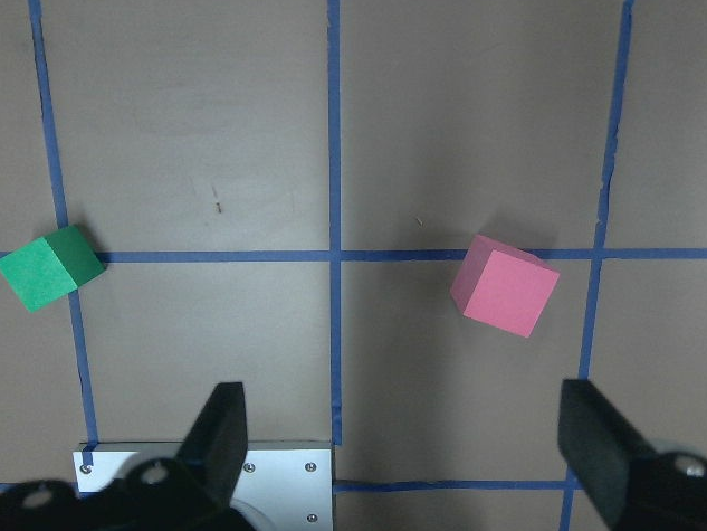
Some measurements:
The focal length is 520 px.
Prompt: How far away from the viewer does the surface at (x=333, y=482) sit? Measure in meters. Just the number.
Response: 0.528

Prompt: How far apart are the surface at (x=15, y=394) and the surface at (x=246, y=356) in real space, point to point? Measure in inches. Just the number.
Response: 8.9

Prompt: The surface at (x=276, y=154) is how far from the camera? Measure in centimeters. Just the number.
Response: 44.4

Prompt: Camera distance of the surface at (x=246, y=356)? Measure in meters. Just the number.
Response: 0.492

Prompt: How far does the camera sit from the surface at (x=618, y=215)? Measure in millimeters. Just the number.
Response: 458

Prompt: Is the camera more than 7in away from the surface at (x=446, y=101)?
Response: yep

